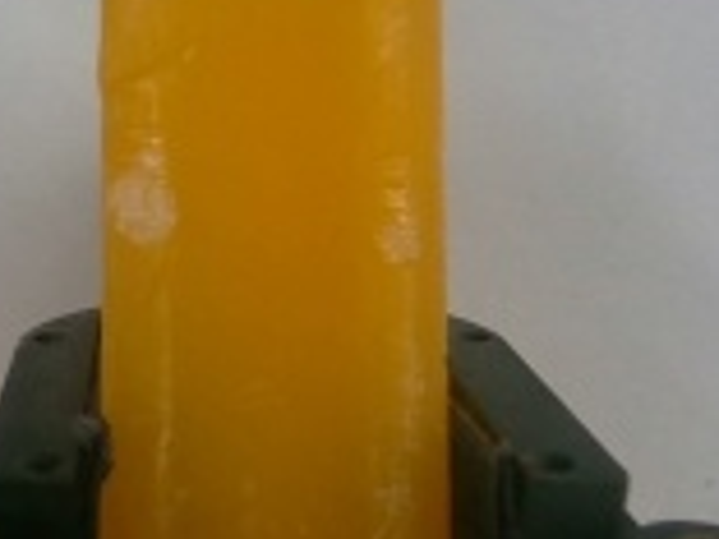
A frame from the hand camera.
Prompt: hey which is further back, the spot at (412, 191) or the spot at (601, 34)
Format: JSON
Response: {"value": "spot at (601, 34)"}

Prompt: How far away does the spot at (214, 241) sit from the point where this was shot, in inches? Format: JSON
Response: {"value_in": 3.2}

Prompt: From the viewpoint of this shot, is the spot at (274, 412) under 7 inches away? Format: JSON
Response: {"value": true}

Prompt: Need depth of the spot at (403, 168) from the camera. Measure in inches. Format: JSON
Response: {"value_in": 3.3}

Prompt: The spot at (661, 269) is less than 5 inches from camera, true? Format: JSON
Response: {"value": false}

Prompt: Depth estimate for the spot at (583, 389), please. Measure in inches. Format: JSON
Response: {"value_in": 7.2}

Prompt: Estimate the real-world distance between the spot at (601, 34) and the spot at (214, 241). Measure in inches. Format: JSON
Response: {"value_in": 5.1}

